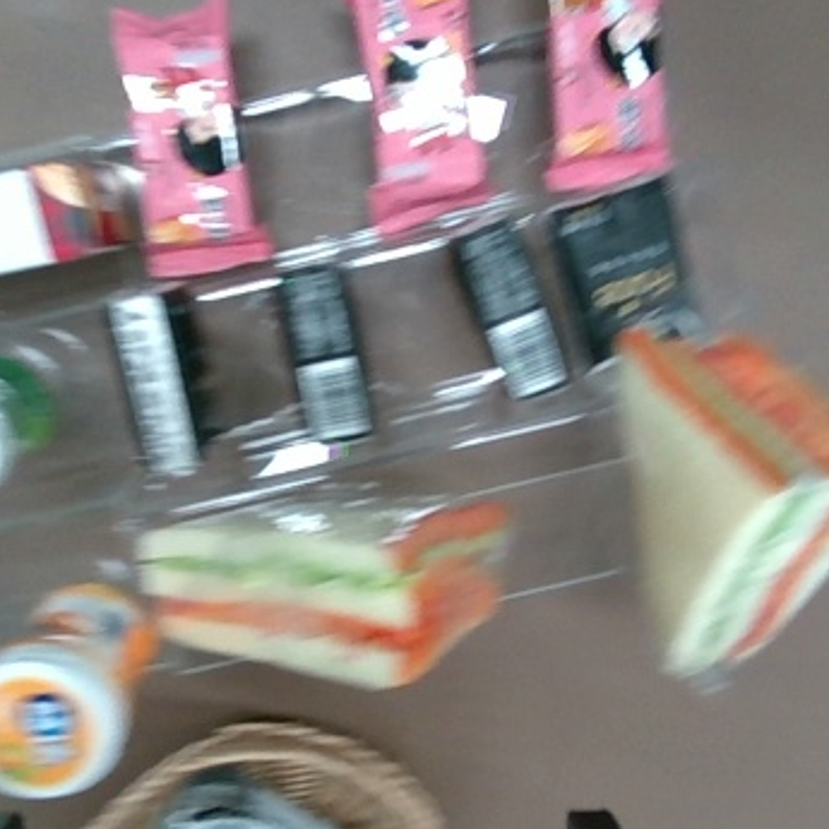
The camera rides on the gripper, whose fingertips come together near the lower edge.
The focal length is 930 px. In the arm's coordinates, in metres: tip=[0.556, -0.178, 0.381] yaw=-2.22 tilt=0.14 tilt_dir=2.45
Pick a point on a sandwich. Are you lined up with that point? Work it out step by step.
Sandwich: at (356, 592)
Where the gripper would land: (337, 543)
Gap right in the picture ≈ 0.006 m
Gap up in the picture ≈ -0.013 m
Picture right, in the arm's axes = (cos(yaw), sin(yaw)) = (cos(-2.22), sin(-2.22)) = (-0.605, -0.797)
Picture up, in the arm's axes = (-sin(yaw), cos(yaw)) = (0.797, -0.605)
Move = gap right · picture right + gap up · picture up = 0.006 · (-0.605, -0.797) + (-0.013) · (0.797, -0.605) = (-0.014, 0.003) m
New position = tip + move = (0.556, -0.178) + (-0.014, 0.003) = (0.542, -0.175) m
Distance to move = √((-0.014)² + 0.003²) = 0.014 m
Lined up (within 0.02 m)? 0.014 < 0.02, so yes
